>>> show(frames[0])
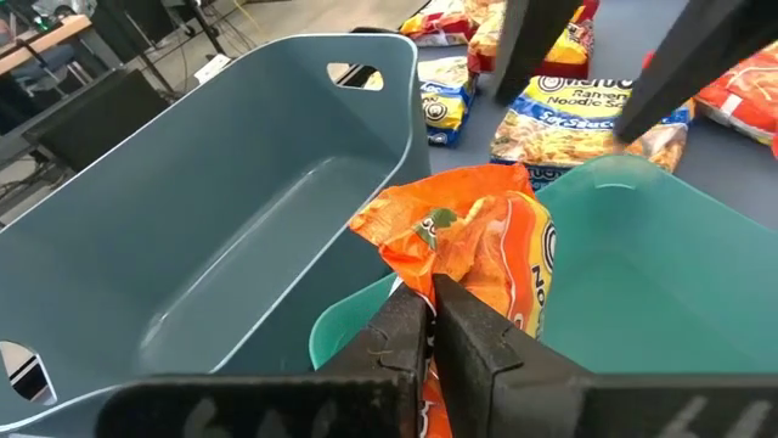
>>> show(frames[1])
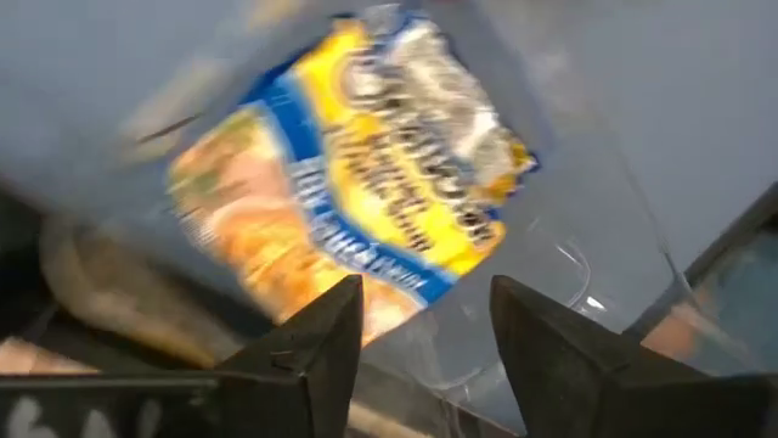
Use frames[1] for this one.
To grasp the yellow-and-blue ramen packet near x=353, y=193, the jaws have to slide left.
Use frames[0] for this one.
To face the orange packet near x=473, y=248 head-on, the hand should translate 12 mm to the right and 12 mm up.
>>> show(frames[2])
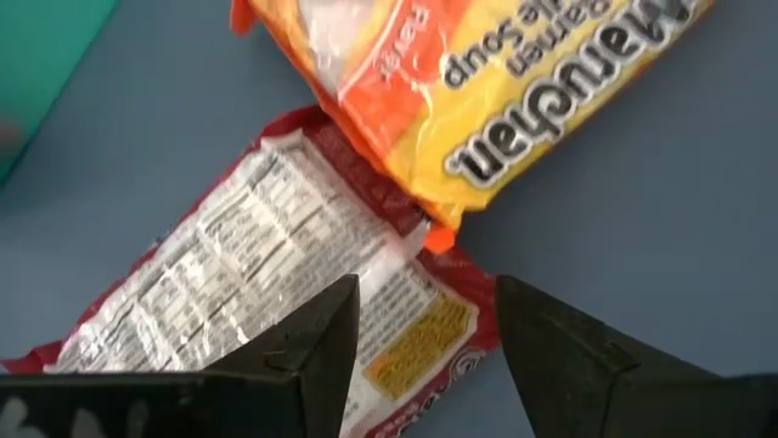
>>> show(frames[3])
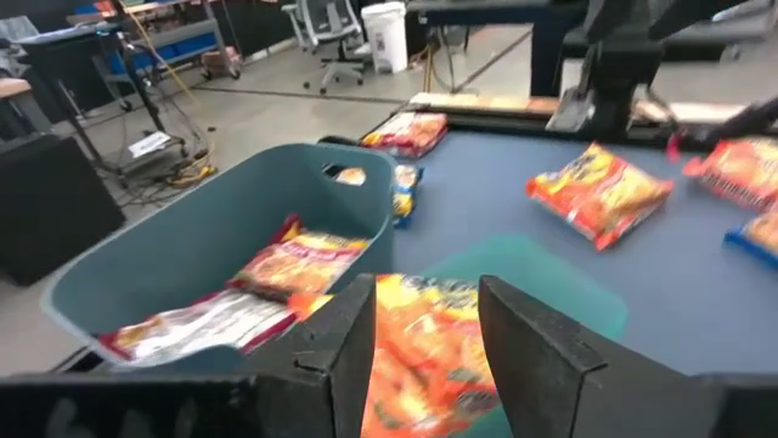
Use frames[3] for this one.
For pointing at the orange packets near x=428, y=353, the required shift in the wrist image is down.
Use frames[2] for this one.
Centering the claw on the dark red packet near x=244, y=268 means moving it 56 mm to the left and 0 mm up.
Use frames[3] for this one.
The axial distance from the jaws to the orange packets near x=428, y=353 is 111 mm.
